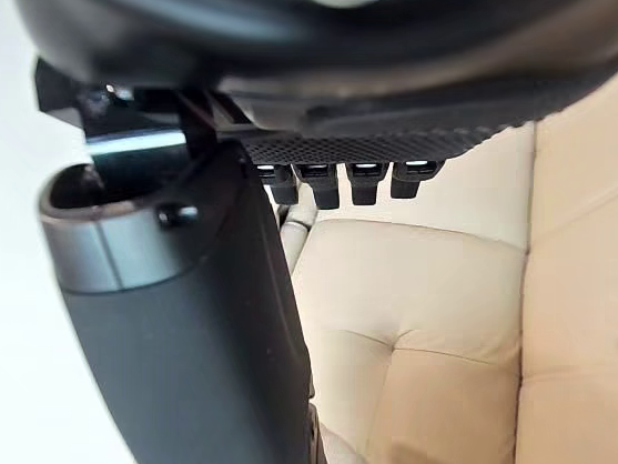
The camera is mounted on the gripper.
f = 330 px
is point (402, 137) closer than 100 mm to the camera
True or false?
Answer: true
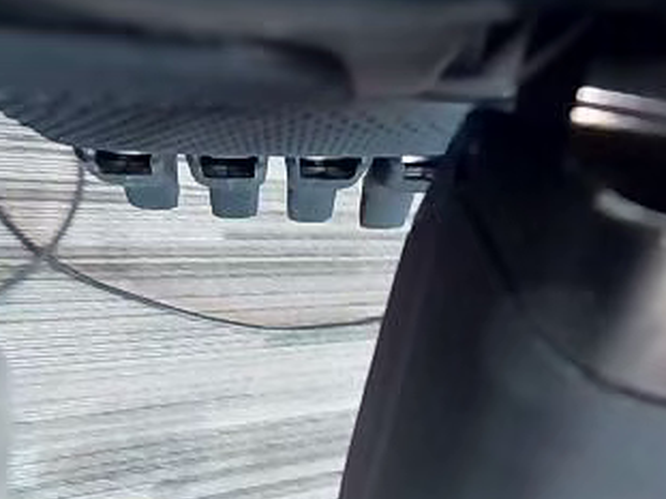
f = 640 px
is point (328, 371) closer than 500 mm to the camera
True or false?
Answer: false
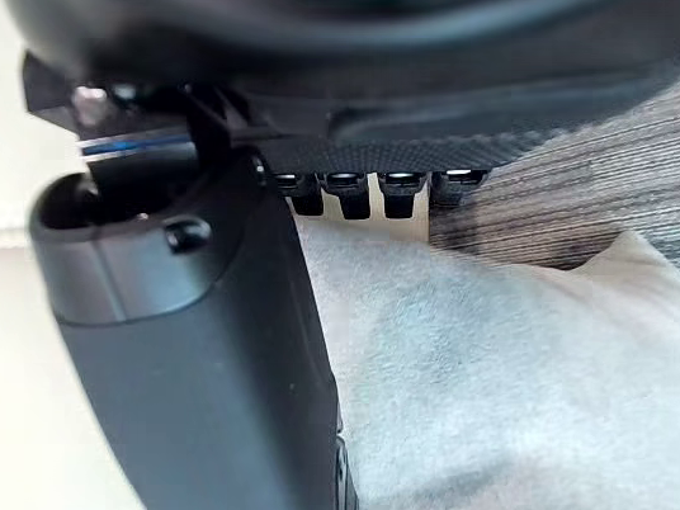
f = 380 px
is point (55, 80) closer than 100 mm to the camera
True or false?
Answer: true
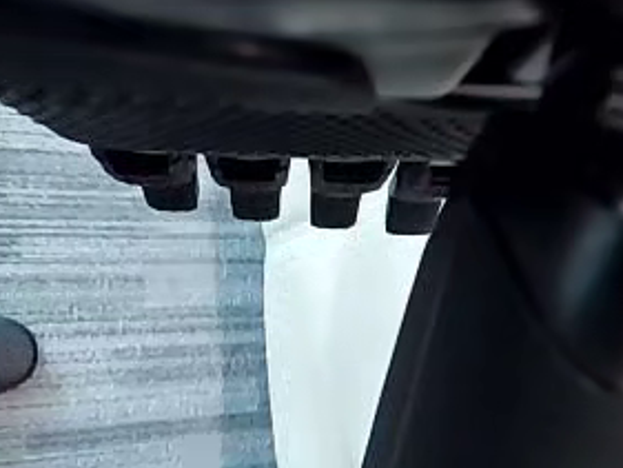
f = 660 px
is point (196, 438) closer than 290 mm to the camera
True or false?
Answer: false
